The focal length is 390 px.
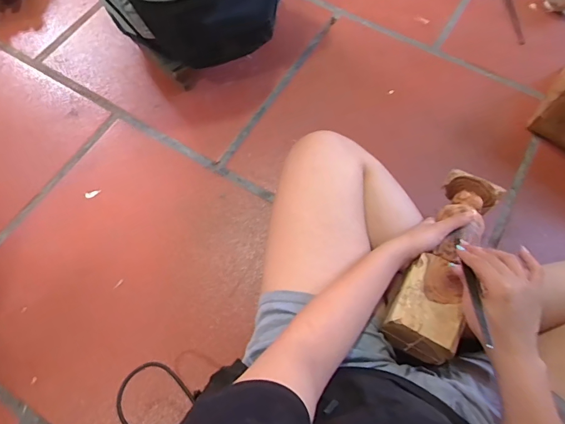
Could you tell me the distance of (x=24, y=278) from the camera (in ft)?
2.191

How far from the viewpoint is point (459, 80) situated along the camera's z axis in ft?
2.778

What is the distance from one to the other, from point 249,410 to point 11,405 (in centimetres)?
54.2

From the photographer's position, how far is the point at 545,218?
791mm

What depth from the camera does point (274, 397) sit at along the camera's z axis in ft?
0.969

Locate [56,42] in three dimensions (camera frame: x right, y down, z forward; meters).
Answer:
(-0.544, -0.407, 0.919)

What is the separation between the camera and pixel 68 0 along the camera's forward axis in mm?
976

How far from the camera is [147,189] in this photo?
754 millimetres

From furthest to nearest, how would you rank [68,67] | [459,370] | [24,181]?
1. [68,67]
2. [24,181]
3. [459,370]

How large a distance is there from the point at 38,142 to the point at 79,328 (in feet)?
1.370

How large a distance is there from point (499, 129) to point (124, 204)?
30.65 inches

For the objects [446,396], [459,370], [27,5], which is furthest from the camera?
[27,5]

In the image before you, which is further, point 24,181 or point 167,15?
point 24,181

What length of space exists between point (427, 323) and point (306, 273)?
16.6 centimetres

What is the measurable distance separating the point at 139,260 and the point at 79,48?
22.06 inches

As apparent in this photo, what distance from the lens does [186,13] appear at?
2.123ft

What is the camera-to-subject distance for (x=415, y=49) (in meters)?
0.897

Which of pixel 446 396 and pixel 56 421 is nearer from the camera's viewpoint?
pixel 446 396

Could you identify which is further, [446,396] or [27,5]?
[27,5]

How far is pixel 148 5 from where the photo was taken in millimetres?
638

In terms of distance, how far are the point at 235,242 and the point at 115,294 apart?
22.5 centimetres

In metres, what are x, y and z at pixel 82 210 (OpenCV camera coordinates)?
(-0.381, -0.004, 0.728)

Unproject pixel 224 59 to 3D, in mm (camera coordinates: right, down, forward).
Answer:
(-114, -297, 759)
